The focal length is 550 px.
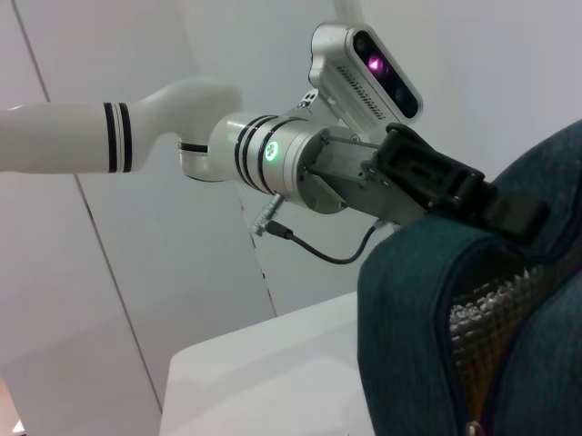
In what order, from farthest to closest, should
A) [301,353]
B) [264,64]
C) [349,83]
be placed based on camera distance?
[264,64] > [301,353] > [349,83]

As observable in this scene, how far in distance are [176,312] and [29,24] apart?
809 mm

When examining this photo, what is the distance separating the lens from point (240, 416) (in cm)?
50.8

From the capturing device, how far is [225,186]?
1.440 m

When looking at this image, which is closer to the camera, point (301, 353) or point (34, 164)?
point (34, 164)

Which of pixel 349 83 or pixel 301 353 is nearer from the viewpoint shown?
pixel 349 83

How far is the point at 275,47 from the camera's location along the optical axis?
1.308 meters

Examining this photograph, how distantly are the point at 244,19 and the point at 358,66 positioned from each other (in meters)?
0.962

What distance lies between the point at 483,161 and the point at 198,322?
0.940m

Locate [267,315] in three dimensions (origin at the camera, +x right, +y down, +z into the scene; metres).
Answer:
(-0.082, 0.271, 1.548)

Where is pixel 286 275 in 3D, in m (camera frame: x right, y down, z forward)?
(-0.028, 0.155, 1.512)

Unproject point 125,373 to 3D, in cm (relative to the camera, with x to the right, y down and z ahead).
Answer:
(-48.0, 43.1, 154.8)

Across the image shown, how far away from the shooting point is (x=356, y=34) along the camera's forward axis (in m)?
0.411

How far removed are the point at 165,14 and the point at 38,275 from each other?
744mm

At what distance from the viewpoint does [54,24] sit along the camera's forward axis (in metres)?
1.315

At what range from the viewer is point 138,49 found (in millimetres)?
1339

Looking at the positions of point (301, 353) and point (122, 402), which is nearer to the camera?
point (301, 353)

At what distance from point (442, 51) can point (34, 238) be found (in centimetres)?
109.9

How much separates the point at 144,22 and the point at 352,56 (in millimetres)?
1059

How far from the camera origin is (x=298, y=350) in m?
0.601

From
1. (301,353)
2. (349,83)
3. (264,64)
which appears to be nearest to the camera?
(349,83)

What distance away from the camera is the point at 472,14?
31.88 inches

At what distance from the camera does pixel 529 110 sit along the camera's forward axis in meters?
0.751
